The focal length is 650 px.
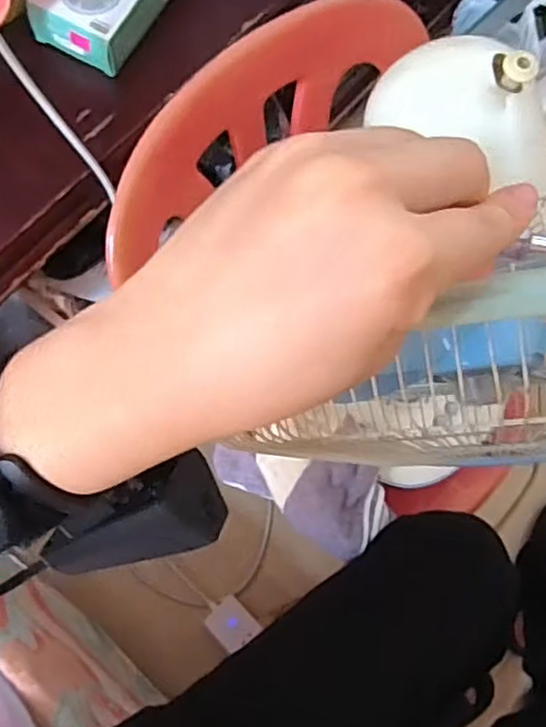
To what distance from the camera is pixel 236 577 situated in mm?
918

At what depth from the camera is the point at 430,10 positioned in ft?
3.775

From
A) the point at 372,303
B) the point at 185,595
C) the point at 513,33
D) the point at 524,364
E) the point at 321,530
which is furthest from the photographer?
the point at 513,33

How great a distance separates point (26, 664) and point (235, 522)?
0.405 m

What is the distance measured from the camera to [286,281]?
158 mm

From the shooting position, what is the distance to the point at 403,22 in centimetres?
52.2

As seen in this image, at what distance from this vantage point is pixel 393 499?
691mm

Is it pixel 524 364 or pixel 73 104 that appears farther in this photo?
pixel 73 104

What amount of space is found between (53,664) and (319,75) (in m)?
0.588

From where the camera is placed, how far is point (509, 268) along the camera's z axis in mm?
233

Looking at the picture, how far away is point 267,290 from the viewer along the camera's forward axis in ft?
0.525

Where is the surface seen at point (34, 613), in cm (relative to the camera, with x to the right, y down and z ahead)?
(-25.8, 27.0, 69.0)

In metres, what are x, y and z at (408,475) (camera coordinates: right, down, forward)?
(0.134, 0.112, 0.650)

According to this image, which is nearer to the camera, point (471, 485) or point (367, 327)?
point (367, 327)

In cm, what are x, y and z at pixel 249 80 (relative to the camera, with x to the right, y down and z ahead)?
(-1.8, -20.6, 47.8)

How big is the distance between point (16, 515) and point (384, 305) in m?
0.118

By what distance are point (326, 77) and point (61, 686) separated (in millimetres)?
591

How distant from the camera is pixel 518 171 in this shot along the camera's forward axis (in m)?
0.373

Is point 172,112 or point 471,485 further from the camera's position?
point 471,485

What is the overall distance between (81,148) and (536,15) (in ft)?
2.750

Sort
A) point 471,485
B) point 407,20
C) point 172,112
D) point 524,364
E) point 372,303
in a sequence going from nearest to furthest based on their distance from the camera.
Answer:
point 372,303 → point 524,364 → point 172,112 → point 407,20 → point 471,485

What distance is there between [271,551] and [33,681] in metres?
0.425

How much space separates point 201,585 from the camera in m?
0.912
